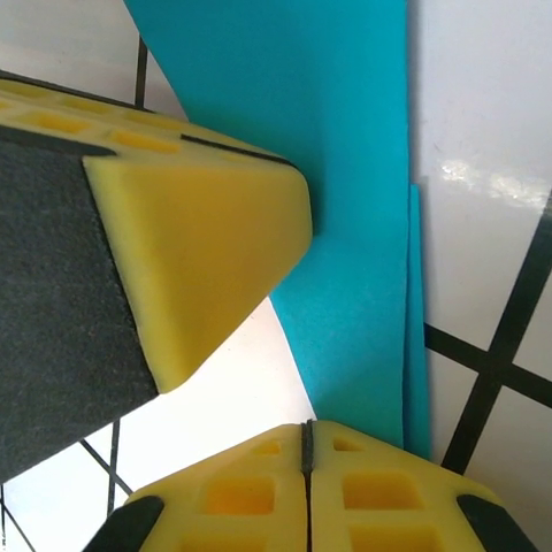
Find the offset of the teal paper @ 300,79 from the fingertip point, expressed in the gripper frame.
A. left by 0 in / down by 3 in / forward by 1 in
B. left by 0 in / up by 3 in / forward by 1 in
B

